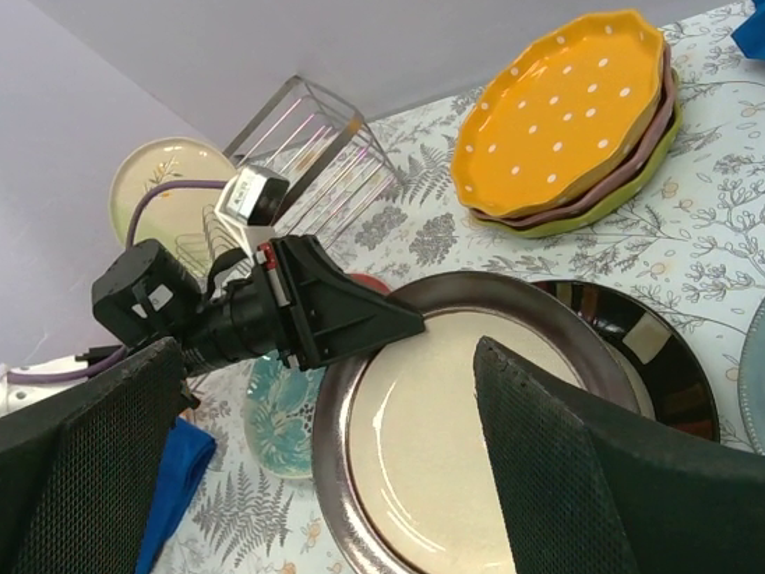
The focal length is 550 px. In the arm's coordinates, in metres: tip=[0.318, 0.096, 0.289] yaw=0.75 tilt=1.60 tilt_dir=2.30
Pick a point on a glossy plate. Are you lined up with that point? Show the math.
Glossy plate: at (561, 116)
Going straight down, the gripper lands at: (661, 561)
Error right in the image: about 0.060 m (measured parallel to the ground, though from here the point appears left of the landing spot)
Error up in the image: about 0.320 m
Image right, in the arm's axes = (cos(yaw), sin(yaw)) = (cos(0.75), sin(0.75)) = (0.732, 0.682)
Image up, in the arm's axes = (-sin(yaw), cos(yaw)) = (-0.682, 0.732)
Move = error right * image right + error up * image up = 0.060 * (0.732, 0.682) + 0.320 * (-0.682, 0.732) = (-0.174, 0.275) m
Target = tip + move = (0.318, 0.096) + (-0.174, 0.275) = (0.144, 0.371) m
Distance to move = sqrt((-0.174)^2 + 0.275^2) = 0.325 m
Lined up (within 0.02 m)? 0.325 >= 0.02, so no
